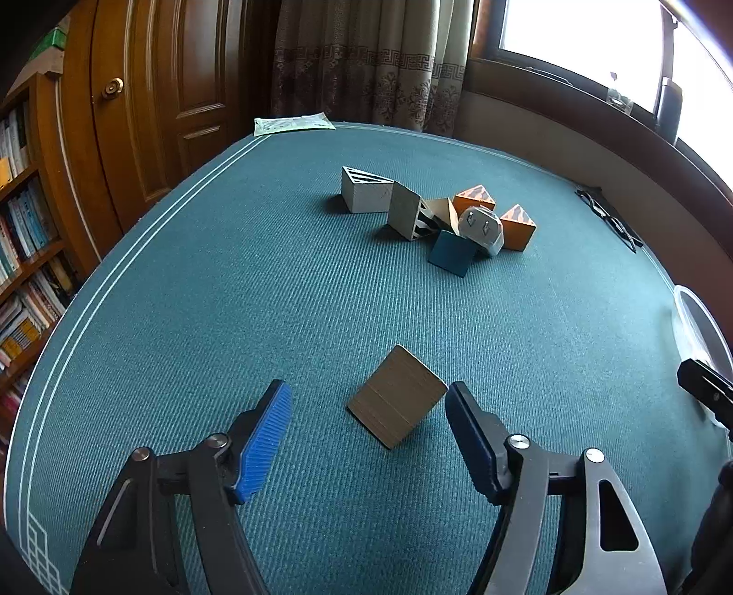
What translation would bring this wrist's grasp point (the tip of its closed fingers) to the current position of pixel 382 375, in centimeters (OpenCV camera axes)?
(0.7, -0.7, -1.4)

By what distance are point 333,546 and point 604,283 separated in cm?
32.3

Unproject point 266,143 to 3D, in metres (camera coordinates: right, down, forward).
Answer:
(-0.153, -0.254, 0.356)

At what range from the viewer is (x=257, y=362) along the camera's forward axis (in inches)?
5.24

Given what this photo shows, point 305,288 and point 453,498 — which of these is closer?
point 453,498

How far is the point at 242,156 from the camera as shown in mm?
319

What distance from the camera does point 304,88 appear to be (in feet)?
2.12

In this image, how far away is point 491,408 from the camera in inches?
5.05

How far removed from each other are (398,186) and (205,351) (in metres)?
0.17

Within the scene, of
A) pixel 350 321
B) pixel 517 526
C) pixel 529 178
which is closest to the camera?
pixel 517 526

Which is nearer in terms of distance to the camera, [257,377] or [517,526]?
[517,526]

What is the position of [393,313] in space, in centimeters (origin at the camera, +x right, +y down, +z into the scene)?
(1.6, 0.2, 16.3)

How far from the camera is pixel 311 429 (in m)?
0.12

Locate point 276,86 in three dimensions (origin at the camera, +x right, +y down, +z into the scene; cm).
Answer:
(-28.4, -71.0, 64.9)

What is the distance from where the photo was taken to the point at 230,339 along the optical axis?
0.14m

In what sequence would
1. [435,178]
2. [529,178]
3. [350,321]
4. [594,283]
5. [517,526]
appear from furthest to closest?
[529,178] > [435,178] > [594,283] > [350,321] > [517,526]

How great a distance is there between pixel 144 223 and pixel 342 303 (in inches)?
8.82

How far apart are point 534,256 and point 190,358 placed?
10.98 inches

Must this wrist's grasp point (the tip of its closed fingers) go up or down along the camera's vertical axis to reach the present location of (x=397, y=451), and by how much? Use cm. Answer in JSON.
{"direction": "down", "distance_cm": 2.7}

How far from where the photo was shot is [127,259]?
17.0 cm

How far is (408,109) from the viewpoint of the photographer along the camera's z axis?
591 mm

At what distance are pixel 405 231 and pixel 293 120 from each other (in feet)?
1.35

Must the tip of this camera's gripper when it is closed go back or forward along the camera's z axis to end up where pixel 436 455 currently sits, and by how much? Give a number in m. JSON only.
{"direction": "back", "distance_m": 0.019}

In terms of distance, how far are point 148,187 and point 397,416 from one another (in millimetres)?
1056

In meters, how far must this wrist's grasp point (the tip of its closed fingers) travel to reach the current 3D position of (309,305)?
0.06

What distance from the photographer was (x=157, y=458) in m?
0.06

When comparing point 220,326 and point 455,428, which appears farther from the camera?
point 220,326
